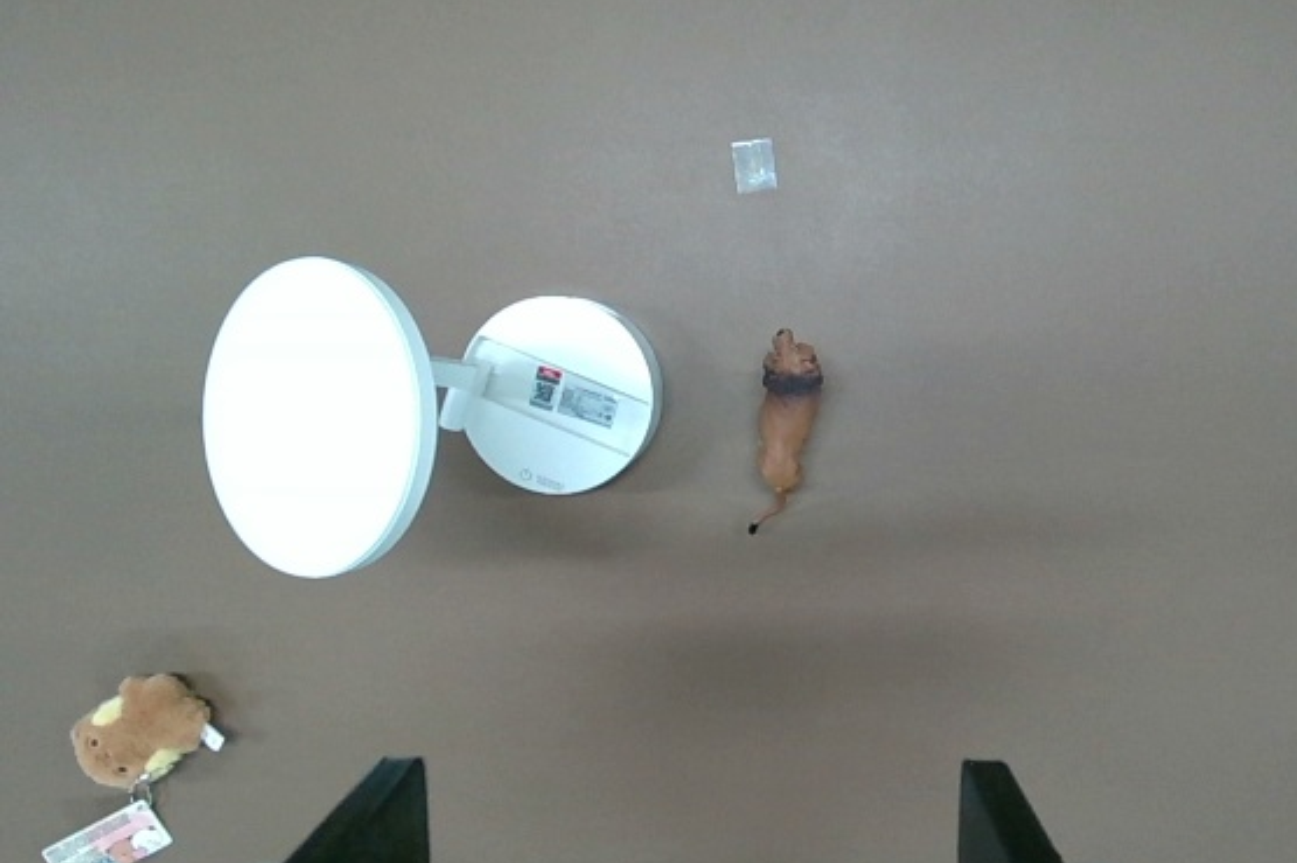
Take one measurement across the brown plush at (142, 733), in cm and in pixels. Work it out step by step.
True size ≈ 5.7 cm
Edge pixels: (112, 699), (171, 766)
Apparent size = sqrt((171 - 112)^2 + (766 - 699)^2) = 89 px
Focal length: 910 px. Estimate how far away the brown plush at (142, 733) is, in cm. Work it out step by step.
Depth = focal length * true size / apparent size = 910 * 5.7 / 89 = 58.3 cm
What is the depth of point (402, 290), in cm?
56.3
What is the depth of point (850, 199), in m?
0.54
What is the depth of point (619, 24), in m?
0.54
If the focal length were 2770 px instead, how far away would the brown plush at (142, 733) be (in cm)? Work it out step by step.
Depth = focal length * true size / apparent size = 2770 * 5.7 / 89 = 177.4 cm
